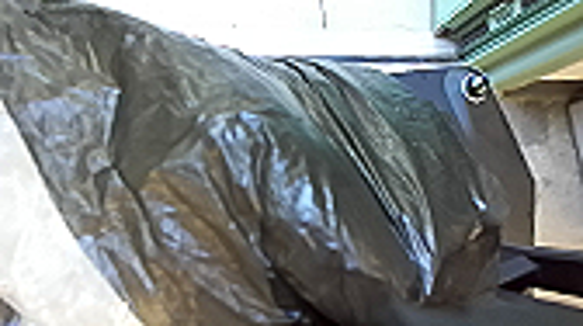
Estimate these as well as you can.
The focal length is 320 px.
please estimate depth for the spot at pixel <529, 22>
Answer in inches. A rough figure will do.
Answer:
It's 28 in away.
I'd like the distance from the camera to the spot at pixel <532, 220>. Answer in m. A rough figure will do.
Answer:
Estimated at 0.56 m.
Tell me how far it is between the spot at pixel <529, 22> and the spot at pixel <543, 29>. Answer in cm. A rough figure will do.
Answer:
~3 cm
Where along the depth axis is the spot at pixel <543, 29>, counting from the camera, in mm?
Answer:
Somewhere near 690 mm.
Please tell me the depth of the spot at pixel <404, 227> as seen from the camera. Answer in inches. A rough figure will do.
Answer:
Its depth is about 5 in.
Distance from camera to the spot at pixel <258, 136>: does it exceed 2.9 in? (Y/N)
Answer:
Y.
